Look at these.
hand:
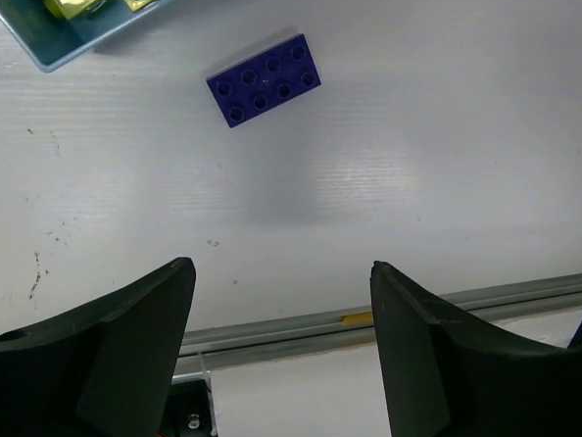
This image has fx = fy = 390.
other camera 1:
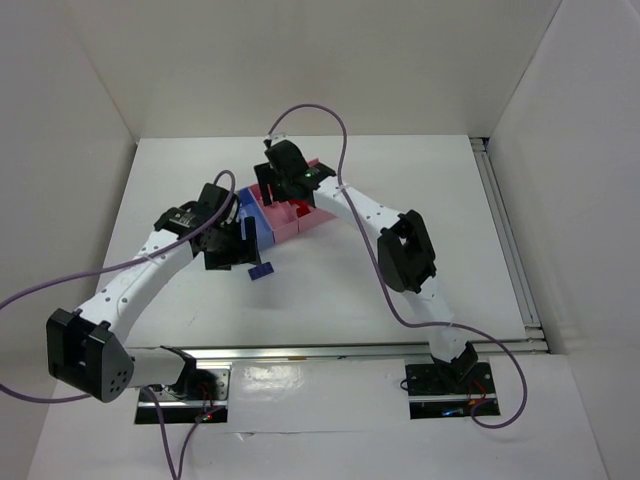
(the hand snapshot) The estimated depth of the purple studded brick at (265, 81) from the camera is 9.0 in.
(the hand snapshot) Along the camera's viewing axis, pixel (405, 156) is 11.2 in out.
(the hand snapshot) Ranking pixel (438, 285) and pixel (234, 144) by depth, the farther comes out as pixel (438, 285).
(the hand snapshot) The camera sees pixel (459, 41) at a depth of 10.0 in.
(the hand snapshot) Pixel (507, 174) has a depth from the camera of 12.4 in.
